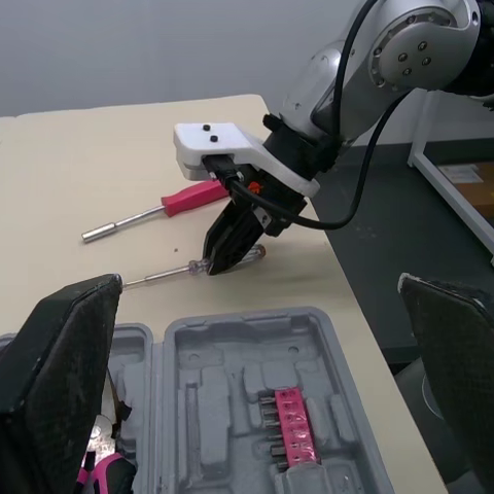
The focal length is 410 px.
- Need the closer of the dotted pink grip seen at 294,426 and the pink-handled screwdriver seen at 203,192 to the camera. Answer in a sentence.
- Of the dotted pink grip seen at 294,426 and the pink-handled screwdriver seen at 203,192, the shallower in depth is the dotted pink grip.
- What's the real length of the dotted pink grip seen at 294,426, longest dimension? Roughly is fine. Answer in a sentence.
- The estimate for the length of the dotted pink grip seen at 294,426 is 0.04 m.
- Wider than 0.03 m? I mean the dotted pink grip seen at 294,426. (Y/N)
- N
